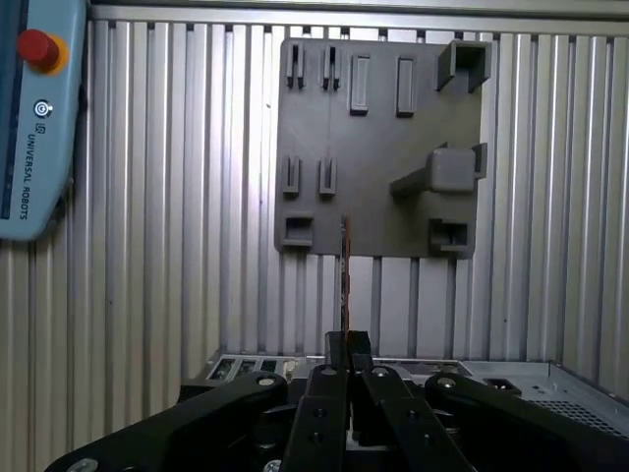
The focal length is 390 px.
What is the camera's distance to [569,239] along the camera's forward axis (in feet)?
1.328

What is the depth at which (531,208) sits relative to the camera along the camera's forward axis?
40.4cm

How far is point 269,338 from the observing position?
40.3 centimetres

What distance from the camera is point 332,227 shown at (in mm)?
395

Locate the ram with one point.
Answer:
[344, 270]

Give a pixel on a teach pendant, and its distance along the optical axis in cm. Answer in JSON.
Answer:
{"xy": [34, 118], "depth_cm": 35.1}

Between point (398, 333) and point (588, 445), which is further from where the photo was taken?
point (398, 333)

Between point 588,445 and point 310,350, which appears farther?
point 310,350

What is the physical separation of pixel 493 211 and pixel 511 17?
205 mm

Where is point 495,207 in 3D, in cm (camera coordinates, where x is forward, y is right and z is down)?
(40.2, 18.8, -3.3)

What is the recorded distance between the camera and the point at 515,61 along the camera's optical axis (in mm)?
401

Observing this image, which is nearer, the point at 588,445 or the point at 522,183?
the point at 588,445

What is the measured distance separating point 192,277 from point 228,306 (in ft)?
0.156

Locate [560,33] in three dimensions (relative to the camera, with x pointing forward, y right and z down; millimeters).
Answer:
(400, 256, -215)

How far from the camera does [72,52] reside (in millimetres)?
350

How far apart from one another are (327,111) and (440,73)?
0.117 meters

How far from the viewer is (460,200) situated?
0.396m

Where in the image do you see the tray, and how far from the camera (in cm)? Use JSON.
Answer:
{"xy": [378, 147], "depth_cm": 39.2}

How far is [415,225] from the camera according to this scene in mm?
397

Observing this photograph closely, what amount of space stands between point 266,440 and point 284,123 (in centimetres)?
33.1
